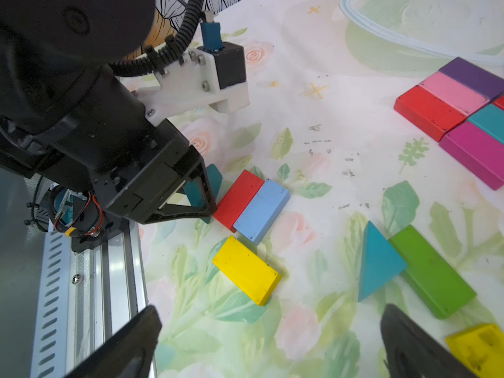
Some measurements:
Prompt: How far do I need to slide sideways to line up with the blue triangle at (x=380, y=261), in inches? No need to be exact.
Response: right 3in

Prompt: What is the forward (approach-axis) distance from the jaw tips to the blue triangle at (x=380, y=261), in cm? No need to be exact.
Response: 6cm

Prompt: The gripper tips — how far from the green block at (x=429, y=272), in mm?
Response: 140mm

